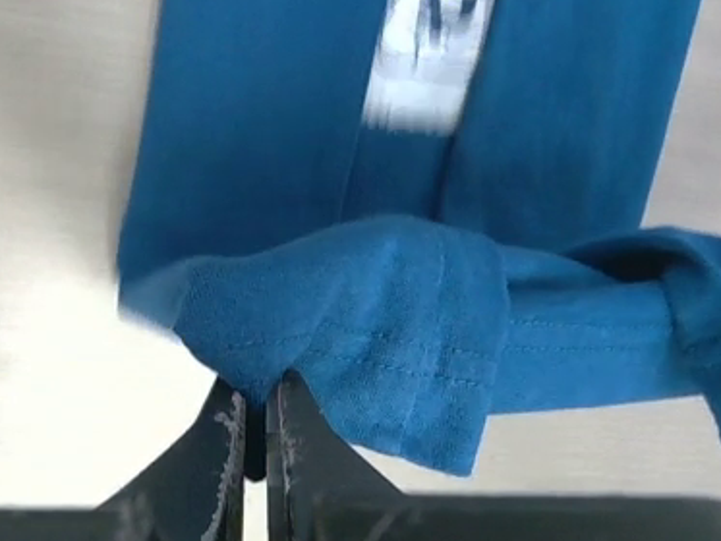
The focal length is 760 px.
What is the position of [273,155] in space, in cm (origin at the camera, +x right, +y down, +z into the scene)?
(-3.3, -4.3, 28.2)

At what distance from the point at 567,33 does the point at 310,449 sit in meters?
0.268

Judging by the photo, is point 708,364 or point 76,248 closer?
point 708,364

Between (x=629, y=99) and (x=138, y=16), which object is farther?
(x=629, y=99)

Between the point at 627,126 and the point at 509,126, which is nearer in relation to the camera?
the point at 509,126

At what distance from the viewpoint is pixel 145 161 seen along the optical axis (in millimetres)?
265

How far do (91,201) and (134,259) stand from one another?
2.6 cm

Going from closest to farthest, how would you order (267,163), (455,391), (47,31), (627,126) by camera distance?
(455,391)
(47,31)
(267,163)
(627,126)

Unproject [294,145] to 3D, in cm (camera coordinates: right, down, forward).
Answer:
(-2.5, -4.7, 28.5)

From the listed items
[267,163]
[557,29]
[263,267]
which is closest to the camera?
[263,267]

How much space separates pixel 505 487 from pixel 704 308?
0.646 ft

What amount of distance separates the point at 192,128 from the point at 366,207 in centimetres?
7.6

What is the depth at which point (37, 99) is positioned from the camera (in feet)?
0.810

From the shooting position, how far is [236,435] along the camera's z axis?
103 mm

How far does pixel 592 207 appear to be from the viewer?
344 mm

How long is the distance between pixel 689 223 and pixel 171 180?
0.802ft

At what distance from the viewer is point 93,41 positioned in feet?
0.821

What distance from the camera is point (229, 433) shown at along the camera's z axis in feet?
0.339

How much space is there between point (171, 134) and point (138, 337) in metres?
0.076

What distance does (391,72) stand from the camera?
0.296 m

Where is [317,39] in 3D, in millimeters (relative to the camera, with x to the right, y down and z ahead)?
(-16, -85, 280)

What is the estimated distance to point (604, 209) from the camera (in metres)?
0.347

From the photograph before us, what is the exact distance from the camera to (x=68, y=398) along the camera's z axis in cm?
27.3
